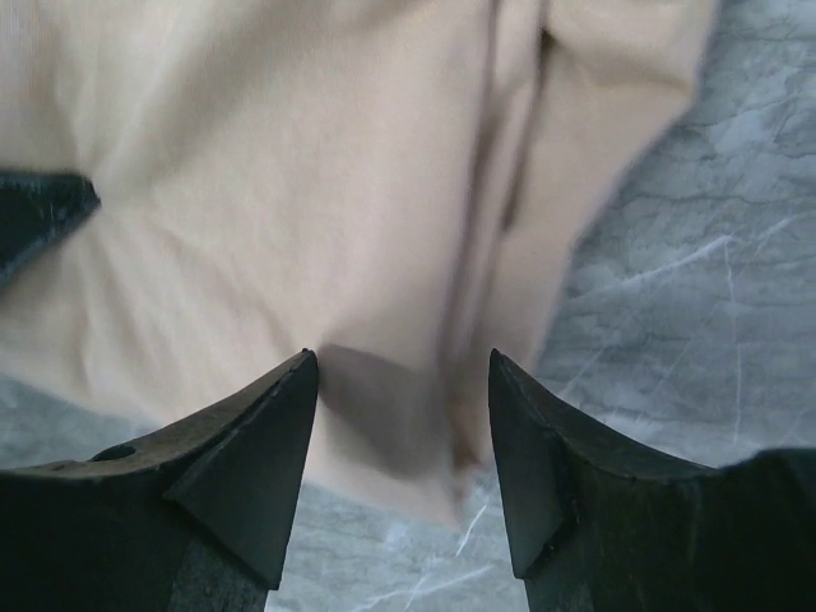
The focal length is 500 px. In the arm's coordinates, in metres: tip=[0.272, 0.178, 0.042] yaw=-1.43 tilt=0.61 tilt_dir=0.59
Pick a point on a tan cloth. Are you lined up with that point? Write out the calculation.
Tan cloth: pixel (364, 181)
Where the gripper would land if it went straight down: (399, 365)
Error right in the picture ≈ -0.012 m
Error up in the picture ≈ 0.052 m
Picture right, in the arm's axes = (cos(yaw), sin(yaw)) = (cos(-1.43), sin(-1.43)) = (0.140, -0.990)
Picture up, in the arm's axes = (-sin(yaw), cos(yaw)) = (0.990, 0.140)
Move = error right × picture right + error up × picture up = -0.012 × (0.140, -0.990) + 0.052 × (0.990, 0.140) = (0.050, 0.019) m
Goal = tip + move = (0.272, 0.178) + (0.050, 0.019) = (0.322, 0.197) m
Distance to move = √(0.050² + 0.019²) = 0.053 m
Lined up (within 0.02 m)? 0.053 ≥ 0.02, so no
